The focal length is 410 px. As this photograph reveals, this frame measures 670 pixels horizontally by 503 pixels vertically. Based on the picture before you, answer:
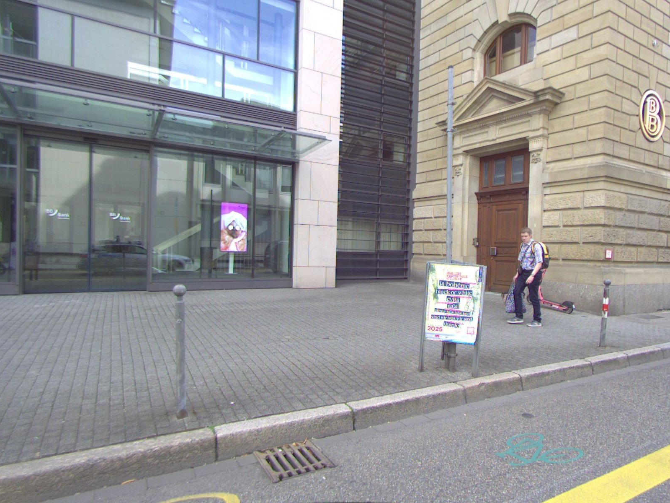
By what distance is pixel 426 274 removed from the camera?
15.4ft

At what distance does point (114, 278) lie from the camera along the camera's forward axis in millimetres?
9726

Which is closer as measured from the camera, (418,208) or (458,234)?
(458,234)

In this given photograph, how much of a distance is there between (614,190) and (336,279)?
767cm

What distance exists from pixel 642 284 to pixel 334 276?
824 centimetres

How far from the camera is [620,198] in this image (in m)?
9.35

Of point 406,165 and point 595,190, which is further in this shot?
point 406,165

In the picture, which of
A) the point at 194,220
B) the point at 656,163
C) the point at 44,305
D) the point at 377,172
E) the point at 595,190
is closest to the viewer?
the point at 44,305

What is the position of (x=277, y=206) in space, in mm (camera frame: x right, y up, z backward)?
(-4455, 3358, -32117)

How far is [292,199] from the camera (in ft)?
37.6

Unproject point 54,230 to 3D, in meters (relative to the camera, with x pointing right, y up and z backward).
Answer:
(-15.79, 1.14, -24.01)

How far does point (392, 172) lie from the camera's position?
13.9 meters

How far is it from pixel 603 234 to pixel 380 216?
21.7ft

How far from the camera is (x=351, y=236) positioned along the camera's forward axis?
543 inches

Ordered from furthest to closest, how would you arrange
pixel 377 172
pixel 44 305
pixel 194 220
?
pixel 194 220, pixel 377 172, pixel 44 305

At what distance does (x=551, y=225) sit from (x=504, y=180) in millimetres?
2261

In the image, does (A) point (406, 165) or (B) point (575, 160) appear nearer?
(B) point (575, 160)

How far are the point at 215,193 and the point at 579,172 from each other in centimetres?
2531

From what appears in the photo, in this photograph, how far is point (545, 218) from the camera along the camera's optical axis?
10.1 meters

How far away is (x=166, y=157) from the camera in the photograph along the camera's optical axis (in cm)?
2859

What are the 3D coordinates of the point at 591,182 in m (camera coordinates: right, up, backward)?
(5.87, 1.52, -9.18)

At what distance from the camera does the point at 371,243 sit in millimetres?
14306

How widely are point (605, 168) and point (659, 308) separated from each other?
12.9 ft
